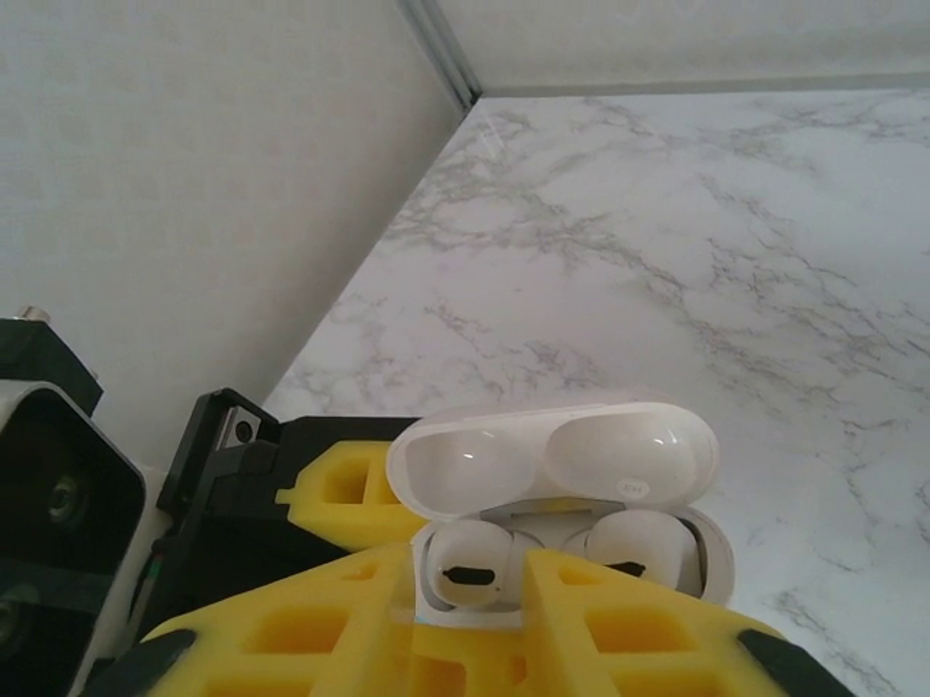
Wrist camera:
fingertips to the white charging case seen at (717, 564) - 4.1 centimetres
